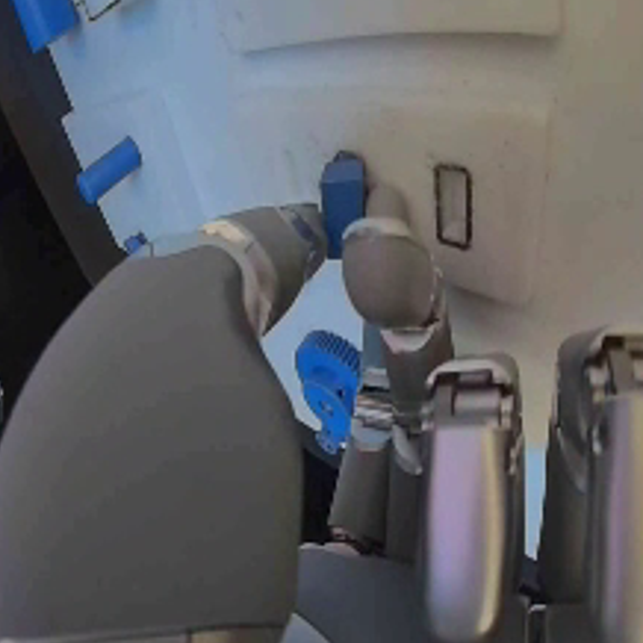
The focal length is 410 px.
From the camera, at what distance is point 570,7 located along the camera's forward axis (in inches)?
2.66

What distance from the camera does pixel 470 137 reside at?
9.8 centimetres

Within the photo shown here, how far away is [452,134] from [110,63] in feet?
0.683

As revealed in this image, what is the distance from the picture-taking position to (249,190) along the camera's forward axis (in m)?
0.184

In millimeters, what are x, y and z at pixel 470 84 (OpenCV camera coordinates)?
(39, -50, 93)

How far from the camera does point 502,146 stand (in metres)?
0.094

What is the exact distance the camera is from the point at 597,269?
0.098 m

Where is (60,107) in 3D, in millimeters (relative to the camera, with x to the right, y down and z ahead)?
(-240, -158, 300)

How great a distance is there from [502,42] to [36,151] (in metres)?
0.582

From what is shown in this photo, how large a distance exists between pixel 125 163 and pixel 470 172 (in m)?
0.184

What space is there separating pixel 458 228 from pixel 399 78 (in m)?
0.040

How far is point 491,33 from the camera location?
83 mm

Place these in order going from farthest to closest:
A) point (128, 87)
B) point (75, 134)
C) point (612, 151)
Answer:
point (75, 134) → point (128, 87) → point (612, 151)

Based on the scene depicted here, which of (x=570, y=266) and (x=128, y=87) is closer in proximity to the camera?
(x=570, y=266)

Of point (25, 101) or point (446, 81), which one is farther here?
point (25, 101)

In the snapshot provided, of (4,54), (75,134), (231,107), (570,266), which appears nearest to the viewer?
(570,266)

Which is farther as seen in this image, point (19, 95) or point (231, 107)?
point (19, 95)

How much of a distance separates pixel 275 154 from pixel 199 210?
9.0 centimetres

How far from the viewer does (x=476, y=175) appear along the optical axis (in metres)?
0.103

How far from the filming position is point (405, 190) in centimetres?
12.1

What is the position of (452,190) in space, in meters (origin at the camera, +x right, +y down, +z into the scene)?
(0.038, -0.031, 0.111)

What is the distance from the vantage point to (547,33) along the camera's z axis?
0.070m

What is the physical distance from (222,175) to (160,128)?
0.042 metres
